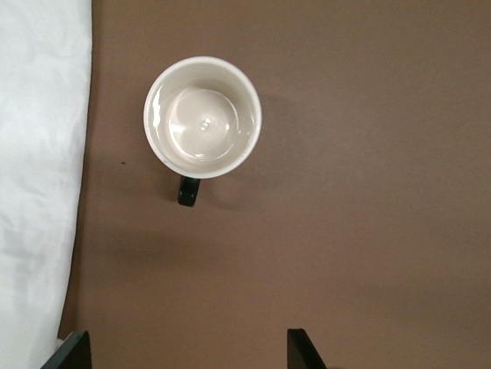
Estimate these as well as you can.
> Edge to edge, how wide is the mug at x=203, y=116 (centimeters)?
9.5
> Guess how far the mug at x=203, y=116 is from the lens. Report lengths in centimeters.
35.1
